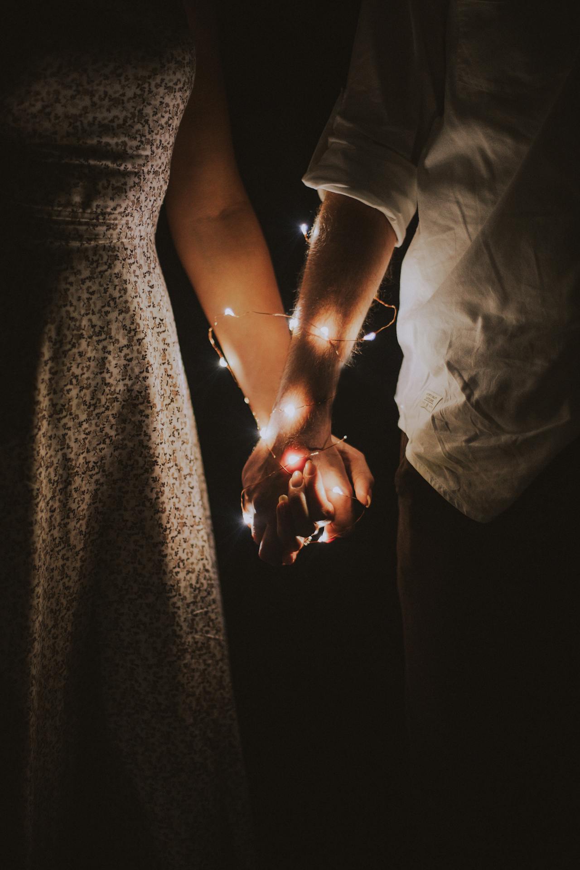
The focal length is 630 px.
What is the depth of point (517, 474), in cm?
72.4
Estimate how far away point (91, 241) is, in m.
0.775
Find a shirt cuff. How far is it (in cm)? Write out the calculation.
Position in the image: (364, 173)
Endpoints: (319, 142), (415, 210)
Size in pixels = sqrt((415 - 319)^2 + (210 - 142)^2) = 118 px
True size ≈ 13.5 cm
Distance from the camera = focal length * true size / size in pixels = 630 * 13.5 / 118 = 72.1 cm
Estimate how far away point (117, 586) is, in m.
0.891
